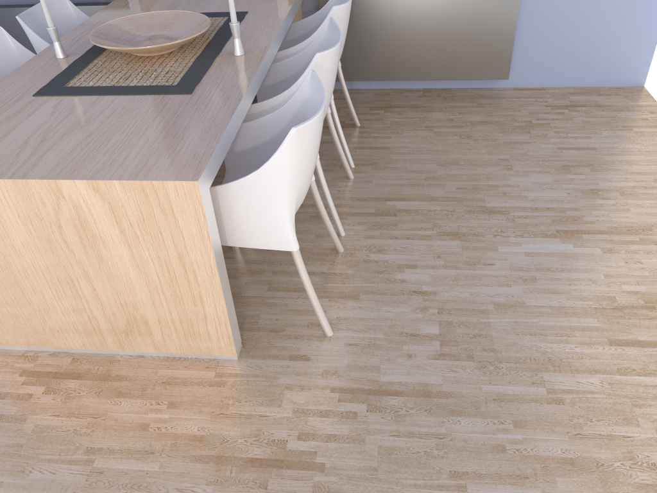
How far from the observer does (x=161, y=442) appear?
1.72 metres

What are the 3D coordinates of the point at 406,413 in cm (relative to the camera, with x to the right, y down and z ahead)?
(24, 51, 176)

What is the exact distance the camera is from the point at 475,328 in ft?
6.63

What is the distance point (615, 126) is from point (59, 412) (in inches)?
120

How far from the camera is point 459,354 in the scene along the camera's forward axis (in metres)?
1.93

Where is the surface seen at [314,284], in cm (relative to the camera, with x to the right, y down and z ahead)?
(-5, 15, 225)

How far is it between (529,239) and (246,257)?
1.20 meters

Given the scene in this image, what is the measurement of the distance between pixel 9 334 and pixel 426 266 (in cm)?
157

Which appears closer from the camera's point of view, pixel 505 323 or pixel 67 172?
pixel 67 172

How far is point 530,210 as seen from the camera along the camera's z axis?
2.57m

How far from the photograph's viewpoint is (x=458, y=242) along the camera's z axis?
7.92ft

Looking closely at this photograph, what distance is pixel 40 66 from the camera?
7.55ft

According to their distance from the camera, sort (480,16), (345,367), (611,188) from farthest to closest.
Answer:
(480,16), (611,188), (345,367)

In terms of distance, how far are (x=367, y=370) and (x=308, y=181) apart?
2.16 feet

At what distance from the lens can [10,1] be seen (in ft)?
11.9

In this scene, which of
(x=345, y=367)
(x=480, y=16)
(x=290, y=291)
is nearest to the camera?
(x=345, y=367)

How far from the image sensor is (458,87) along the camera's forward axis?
369cm

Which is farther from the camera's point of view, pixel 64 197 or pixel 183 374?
pixel 183 374

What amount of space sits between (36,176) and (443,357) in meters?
1.37

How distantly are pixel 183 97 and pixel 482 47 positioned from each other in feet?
7.08

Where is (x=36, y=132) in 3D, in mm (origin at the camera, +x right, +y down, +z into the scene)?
(-929, -363, 1812)

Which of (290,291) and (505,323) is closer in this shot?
(505,323)

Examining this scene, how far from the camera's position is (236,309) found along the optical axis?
2.16 meters
